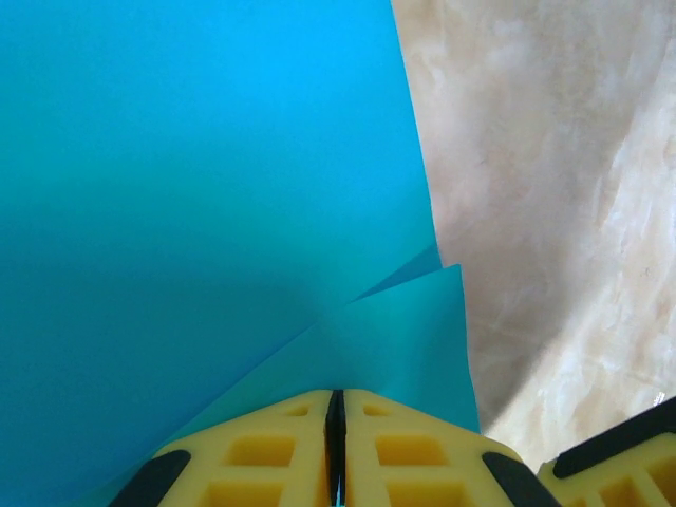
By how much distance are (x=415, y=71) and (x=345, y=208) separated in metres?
0.037

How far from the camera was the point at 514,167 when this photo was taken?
0.400 feet

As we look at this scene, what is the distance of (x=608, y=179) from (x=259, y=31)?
150 mm

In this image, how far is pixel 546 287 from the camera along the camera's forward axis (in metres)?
0.143

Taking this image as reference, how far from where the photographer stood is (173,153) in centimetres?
6.7

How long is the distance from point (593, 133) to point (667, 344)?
0.158m

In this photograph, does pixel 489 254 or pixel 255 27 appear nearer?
pixel 255 27

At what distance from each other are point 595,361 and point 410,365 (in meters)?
0.116

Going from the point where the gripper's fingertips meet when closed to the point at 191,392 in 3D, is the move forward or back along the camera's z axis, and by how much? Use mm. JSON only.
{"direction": "back", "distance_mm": 21}

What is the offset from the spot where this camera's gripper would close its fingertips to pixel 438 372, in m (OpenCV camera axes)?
(0.029, -0.002, 0.021)

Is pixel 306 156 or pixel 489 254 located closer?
pixel 306 156

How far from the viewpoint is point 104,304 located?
0.210 ft

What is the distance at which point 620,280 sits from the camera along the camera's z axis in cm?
18.0

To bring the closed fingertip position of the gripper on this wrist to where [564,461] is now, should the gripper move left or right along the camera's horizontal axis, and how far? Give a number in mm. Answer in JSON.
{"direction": "right", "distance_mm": 55}

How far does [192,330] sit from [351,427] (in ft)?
0.105

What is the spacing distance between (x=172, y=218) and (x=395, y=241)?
5.1 cm

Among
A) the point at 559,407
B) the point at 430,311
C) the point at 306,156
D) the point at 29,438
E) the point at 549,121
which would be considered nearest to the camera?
the point at 29,438

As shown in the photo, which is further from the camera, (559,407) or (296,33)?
(559,407)

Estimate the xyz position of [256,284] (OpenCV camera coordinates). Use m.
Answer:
(-0.014, 0.005, 0.078)

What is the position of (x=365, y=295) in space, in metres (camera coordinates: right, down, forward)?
(0.008, 0.009, 0.095)

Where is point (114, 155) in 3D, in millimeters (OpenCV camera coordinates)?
(-33, -15, 62)

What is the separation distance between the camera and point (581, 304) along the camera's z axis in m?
0.160

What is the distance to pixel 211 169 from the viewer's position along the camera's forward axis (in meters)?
0.070

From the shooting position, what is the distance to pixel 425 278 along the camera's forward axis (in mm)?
106

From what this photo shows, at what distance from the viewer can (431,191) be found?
10.3cm

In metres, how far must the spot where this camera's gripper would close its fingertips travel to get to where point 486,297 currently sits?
0.058

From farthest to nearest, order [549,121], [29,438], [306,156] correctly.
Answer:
[549,121] → [306,156] → [29,438]
